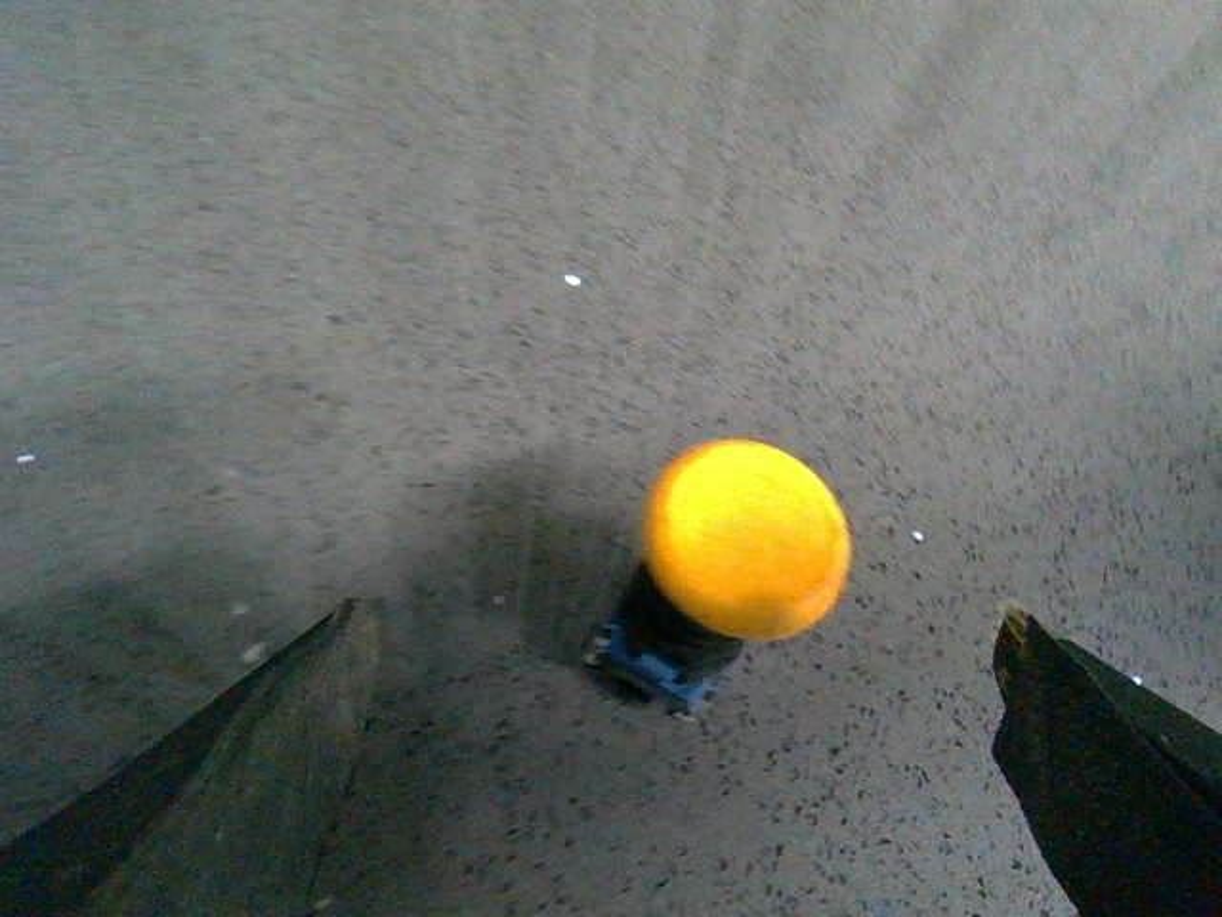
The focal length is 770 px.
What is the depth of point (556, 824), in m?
0.173
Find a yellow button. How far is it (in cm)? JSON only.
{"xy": [749, 549], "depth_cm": 12.9}
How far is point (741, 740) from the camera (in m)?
0.190
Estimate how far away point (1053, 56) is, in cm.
42.8
